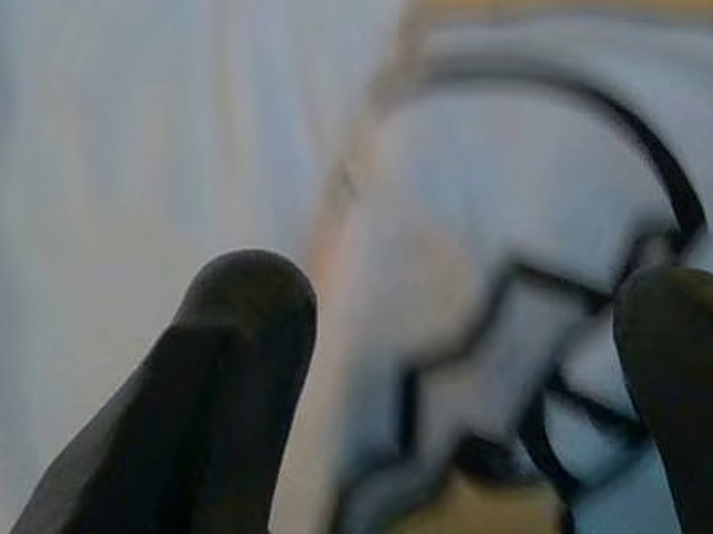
depth at the point at column 179, row 91 (mm)	210
straight-line distance the point at column 409, row 117 to the point at column 444, row 70 (mm)	16
the point at column 488, row 0 range from camera (mm)	196
the point at column 444, row 70 camera depth (mm)	184
depth at the point at column 465, row 141 (mm)	170
the point at column 516, row 446 depth (from camera) (mm)	167
lens-to-point at column 633, row 15 distance (mm)	179
